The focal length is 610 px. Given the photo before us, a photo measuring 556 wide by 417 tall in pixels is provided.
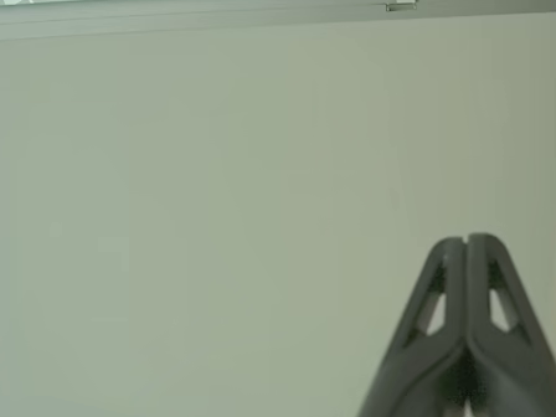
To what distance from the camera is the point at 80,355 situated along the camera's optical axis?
1.090m

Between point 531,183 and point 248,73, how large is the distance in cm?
40.2

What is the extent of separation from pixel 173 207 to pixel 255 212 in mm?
110

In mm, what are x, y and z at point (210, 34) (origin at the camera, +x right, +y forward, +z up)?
(-76, 772, 208)

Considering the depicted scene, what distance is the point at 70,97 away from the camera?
0.844 m

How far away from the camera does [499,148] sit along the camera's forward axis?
0.783 m

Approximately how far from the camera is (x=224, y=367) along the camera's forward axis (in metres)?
1.075

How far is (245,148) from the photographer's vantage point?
845mm

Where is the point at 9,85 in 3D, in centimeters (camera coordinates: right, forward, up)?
(-31.5, 84.6, 15.0)

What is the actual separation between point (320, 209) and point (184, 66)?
0.839 feet

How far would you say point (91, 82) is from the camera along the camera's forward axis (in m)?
0.828

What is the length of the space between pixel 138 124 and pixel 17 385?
54.2cm

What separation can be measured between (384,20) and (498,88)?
16.8 cm

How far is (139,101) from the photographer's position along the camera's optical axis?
0.832m

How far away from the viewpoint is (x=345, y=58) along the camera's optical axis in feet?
2.485

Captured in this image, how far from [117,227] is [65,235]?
0.242 ft

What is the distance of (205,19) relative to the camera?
2.503 feet

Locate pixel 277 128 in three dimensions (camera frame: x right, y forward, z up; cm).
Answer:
(0.2, 82.4, 10.4)
